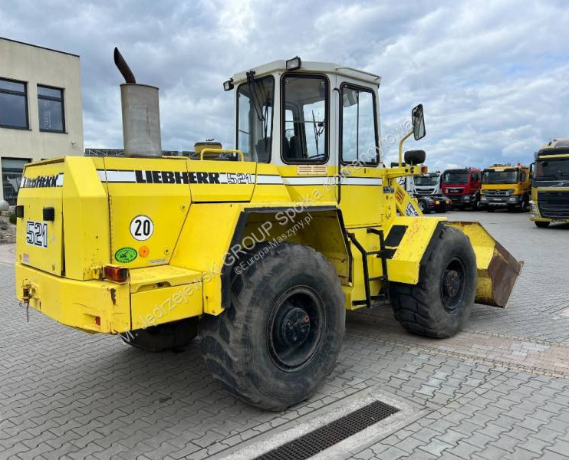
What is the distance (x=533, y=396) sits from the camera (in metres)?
3.79

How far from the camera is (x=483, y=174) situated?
88.7ft

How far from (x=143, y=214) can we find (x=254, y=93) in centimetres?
187

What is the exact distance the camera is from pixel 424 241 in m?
4.88

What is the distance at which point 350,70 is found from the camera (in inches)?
184

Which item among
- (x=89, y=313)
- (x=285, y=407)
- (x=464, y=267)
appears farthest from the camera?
(x=464, y=267)

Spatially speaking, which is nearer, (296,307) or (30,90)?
(296,307)

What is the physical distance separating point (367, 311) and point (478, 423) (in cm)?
304

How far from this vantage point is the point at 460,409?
11.8 ft

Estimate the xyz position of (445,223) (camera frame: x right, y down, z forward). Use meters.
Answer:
(1.92, -0.08, 5.62)

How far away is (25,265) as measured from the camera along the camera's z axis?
3.83 m

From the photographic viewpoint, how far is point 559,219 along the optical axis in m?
17.0

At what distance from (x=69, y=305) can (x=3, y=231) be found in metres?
14.6

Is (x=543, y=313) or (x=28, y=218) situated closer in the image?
(x=28, y=218)

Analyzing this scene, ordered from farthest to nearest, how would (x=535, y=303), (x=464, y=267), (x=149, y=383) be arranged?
(x=535, y=303) → (x=464, y=267) → (x=149, y=383)

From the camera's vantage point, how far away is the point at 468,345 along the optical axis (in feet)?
16.5

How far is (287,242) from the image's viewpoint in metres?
3.71

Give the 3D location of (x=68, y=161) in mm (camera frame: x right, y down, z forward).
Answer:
(-1428, -454, 3135)

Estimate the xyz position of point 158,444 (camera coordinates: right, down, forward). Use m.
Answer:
(-0.85, 1.45, 3.20)

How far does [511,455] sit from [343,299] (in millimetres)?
1590

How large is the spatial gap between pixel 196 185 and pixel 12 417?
2.28 meters

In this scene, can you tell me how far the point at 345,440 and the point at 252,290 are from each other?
1176 millimetres

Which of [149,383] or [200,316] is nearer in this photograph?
[200,316]
